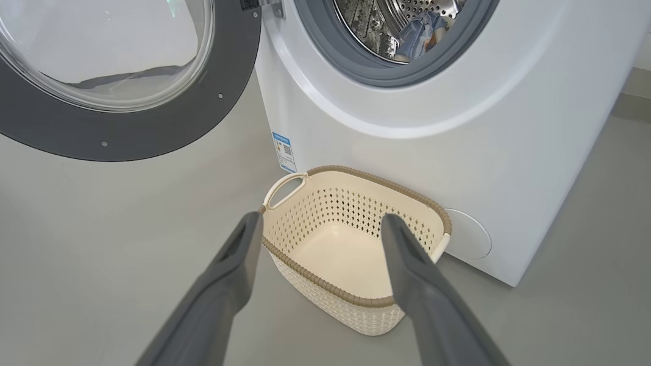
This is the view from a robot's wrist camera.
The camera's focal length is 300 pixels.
the point at column 437, row 27 depth (from camera): 47 cm
camera distance the point at column 228, row 154 minus the point at column 389, row 110: 42 cm
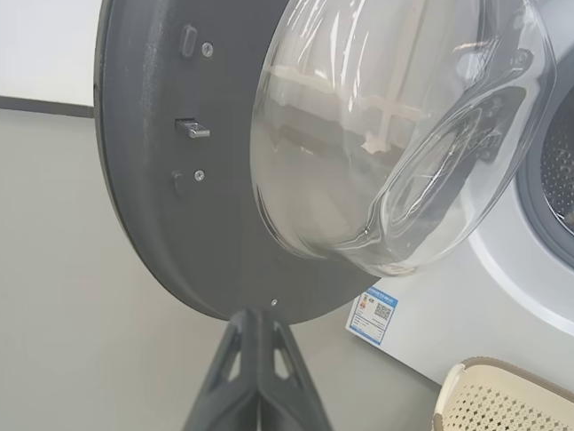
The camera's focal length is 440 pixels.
the point at column 31, row 369 depth (from camera): 59 cm
camera distance the point at column 558, row 228 minus the point at column 148, row 187: 29 cm
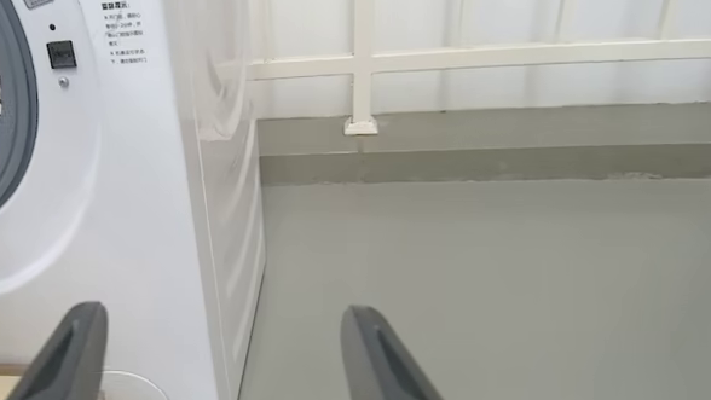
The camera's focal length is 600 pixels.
the point at column 194, row 73 depth (from camera): 48 cm
camera distance the point at column 699, row 183 minus the point at column 77, row 201: 73 cm
